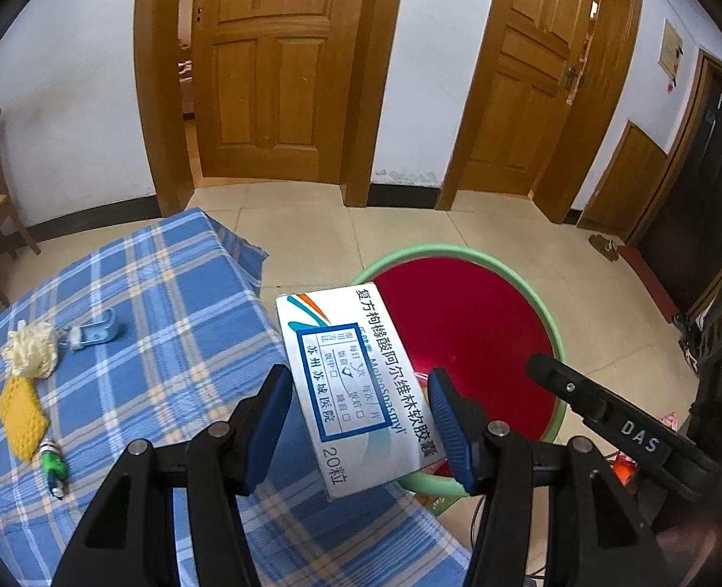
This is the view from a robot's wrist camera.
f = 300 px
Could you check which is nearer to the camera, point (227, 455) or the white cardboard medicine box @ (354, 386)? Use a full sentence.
When point (227, 455) and the white cardboard medicine box @ (354, 386) are compared by distance to the camera, the closer is point (227, 455).

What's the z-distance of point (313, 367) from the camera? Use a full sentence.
The camera sees point (313, 367) at a depth of 4 in.

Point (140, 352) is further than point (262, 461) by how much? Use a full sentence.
Compared with point (262, 461), point (140, 352) is farther from the lens by 4 in.

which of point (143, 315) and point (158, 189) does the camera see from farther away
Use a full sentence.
Of point (143, 315) and point (158, 189), the one with the larger depth is point (158, 189).

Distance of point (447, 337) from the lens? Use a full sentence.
Point (447, 337) sits 16 in from the camera.

